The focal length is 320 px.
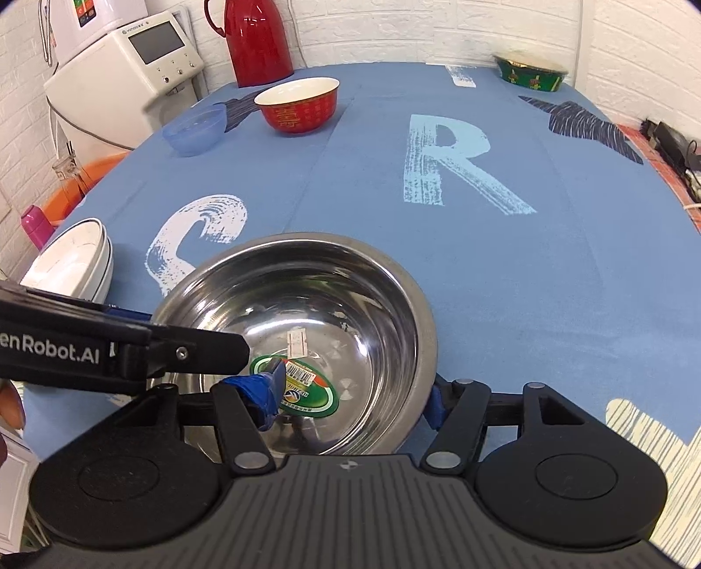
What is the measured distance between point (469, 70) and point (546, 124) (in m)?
0.312

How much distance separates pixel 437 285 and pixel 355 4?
0.708 meters

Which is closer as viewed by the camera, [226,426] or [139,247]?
[226,426]

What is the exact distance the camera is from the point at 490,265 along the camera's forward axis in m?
0.209

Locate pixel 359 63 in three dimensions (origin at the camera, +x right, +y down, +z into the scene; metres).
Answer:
(0.021, -0.519, 0.638)

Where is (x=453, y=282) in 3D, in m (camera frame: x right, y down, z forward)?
(0.066, -0.002, 0.204)

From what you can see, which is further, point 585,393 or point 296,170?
point 296,170

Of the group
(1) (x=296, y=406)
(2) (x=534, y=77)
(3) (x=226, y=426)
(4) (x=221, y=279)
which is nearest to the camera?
(3) (x=226, y=426)

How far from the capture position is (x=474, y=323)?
184 mm

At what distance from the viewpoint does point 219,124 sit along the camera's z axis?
0.382 m

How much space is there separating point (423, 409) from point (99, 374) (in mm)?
96

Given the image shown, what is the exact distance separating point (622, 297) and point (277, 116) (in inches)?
15.26

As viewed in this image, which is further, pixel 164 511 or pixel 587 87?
pixel 587 87

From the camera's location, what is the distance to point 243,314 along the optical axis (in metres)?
0.168

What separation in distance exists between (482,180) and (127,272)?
0.342 meters

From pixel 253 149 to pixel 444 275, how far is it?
0.951 ft

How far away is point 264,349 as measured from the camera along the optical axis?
16.4cm

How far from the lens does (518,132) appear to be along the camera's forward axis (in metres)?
0.337

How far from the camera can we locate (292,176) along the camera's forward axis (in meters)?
0.310

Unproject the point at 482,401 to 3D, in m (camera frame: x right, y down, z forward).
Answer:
(0.036, 0.032, 0.080)

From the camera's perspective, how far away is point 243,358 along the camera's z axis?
121mm

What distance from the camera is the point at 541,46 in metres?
0.494

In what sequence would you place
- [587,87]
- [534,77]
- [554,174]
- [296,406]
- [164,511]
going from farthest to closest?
1. [587,87]
2. [534,77]
3. [554,174]
4. [296,406]
5. [164,511]
